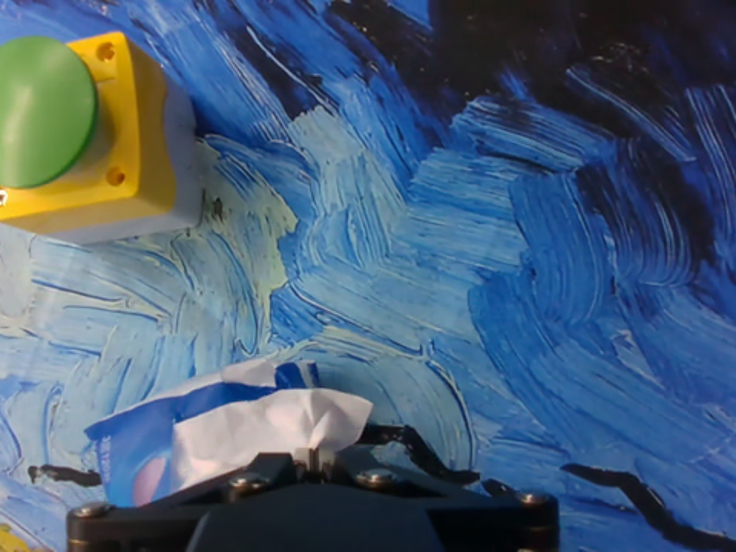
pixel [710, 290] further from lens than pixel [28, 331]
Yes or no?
No

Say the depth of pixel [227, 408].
9.7 inches

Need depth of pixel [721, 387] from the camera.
11.0 inches

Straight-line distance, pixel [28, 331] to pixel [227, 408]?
5.7 inches

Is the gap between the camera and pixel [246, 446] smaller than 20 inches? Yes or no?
Yes

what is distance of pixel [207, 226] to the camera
12.8 inches

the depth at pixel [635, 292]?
11.4 inches

